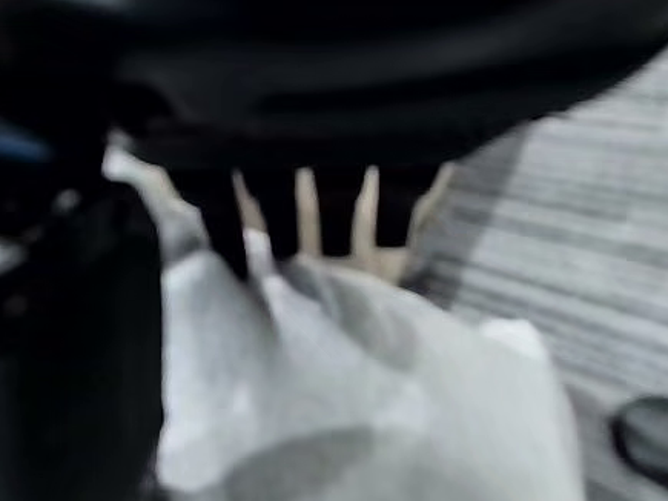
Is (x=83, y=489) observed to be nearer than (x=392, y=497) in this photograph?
Yes

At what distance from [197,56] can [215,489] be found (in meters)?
0.14

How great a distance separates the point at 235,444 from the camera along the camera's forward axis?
152 mm

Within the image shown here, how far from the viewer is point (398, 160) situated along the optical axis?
0.08m

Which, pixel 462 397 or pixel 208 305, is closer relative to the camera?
pixel 208 305

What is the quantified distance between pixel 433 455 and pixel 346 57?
0.19 m

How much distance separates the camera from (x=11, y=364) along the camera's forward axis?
6.6 cm

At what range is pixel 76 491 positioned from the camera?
83mm

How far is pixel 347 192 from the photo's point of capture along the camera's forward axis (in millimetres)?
125

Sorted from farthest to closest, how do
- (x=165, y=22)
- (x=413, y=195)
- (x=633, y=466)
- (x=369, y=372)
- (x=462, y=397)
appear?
(x=633, y=466) → (x=462, y=397) → (x=369, y=372) → (x=413, y=195) → (x=165, y=22)

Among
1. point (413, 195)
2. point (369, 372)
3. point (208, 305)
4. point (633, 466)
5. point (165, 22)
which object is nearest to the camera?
point (165, 22)

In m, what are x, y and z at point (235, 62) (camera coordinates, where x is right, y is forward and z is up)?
(-0.011, 0.051, 0.021)

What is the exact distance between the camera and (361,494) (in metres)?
0.17

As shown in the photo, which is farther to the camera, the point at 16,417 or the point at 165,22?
the point at 16,417

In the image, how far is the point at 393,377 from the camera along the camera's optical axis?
20.9cm

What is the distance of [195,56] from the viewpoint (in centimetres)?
5.0

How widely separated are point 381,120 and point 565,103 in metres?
0.03

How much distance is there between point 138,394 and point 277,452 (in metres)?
0.08

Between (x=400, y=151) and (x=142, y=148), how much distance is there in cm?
4.2

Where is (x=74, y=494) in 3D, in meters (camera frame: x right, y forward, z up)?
(-0.047, 0.083, -0.044)

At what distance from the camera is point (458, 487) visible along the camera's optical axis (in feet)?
0.67

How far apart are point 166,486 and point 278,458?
1.50 inches

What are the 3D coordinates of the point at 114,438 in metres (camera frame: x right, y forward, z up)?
(-0.043, 0.089, -0.037)
